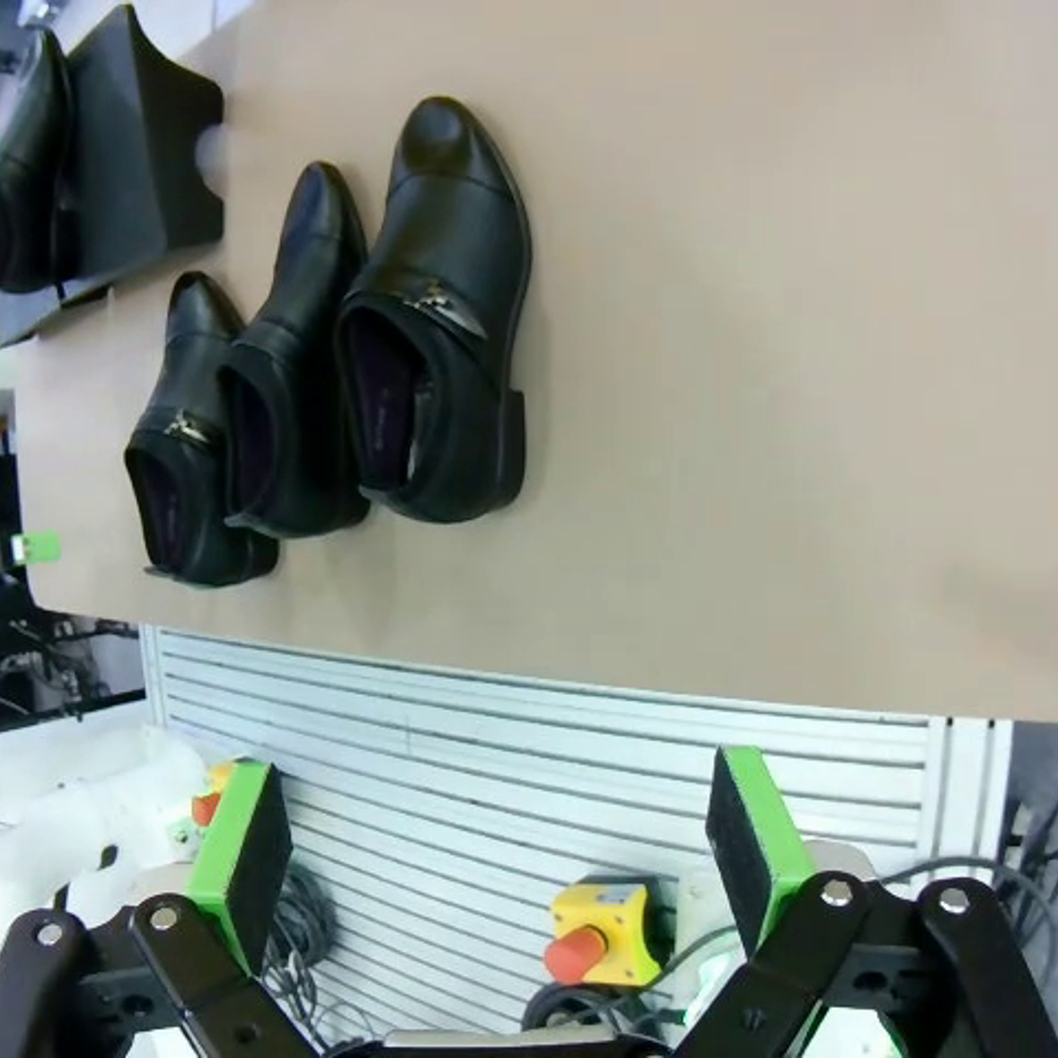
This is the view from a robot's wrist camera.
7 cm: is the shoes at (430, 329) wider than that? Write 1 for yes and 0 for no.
1
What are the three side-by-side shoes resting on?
They are resting on the tan tabletop.
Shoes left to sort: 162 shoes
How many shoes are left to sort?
There are 162 shoes left to sort.
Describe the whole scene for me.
Several black shoes are on a tan tabletop, with three of them side by side and another near a dark angled object in the corner. Below the table edge is a pale slatted surface with cables and a yellow box that has a red button. Two black gripper fingers with green-edged pads reach in from the bottom.
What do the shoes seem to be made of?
They seem to be made of smooth black leather or something that looks like it.
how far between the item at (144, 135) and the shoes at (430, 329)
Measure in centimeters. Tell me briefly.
About 38.4 cm apart.
